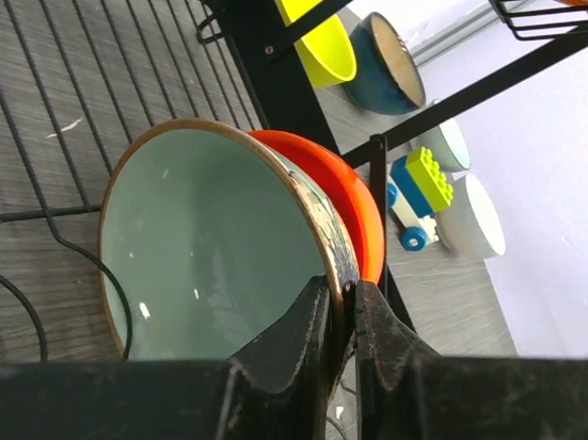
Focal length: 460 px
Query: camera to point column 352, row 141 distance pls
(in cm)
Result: Depth: 51.0 cm.
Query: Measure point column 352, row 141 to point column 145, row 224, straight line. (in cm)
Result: It's about 35.1 cm.
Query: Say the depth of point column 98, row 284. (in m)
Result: About 0.223 m from the camera.
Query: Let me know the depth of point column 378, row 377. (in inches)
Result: About 2.7 in from the camera.
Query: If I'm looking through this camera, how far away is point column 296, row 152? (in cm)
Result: Close to 20.8 cm.
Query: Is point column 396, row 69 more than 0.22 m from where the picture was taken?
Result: Yep.
